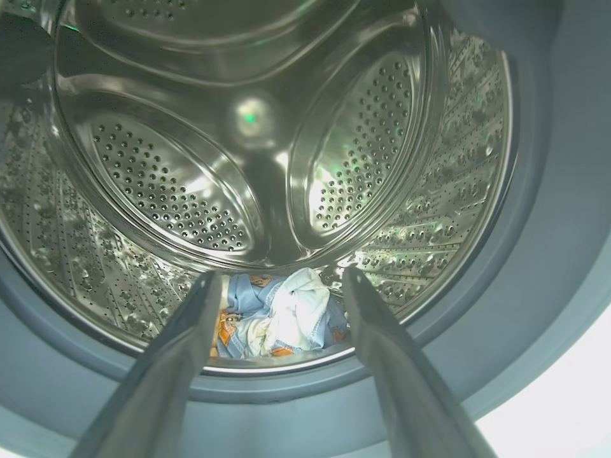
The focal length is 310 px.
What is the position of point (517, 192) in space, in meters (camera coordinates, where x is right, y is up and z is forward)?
(0.121, 0.021, 0.183)

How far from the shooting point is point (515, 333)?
0.591 feet

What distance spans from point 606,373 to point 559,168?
0.13m

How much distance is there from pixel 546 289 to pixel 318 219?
1.169 feet

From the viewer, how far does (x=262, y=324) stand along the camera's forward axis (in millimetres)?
291

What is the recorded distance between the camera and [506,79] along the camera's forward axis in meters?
0.17

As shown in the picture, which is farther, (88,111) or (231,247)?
(231,247)

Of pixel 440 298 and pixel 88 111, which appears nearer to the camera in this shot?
pixel 440 298

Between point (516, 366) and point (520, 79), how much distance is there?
154 millimetres

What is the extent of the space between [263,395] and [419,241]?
0.912ft

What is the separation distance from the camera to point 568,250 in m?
0.15

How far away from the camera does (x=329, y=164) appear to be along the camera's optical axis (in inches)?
17.76

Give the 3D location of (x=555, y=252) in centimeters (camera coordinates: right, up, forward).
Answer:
(12.6, -1.2, 16.1)

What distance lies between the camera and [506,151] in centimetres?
18.7

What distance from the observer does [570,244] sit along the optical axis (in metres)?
0.15

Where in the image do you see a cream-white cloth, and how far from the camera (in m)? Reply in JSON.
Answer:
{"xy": [277, 315], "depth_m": 0.289}

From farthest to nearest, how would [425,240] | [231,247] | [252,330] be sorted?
[231,247], [425,240], [252,330]

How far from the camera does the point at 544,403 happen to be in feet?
0.64
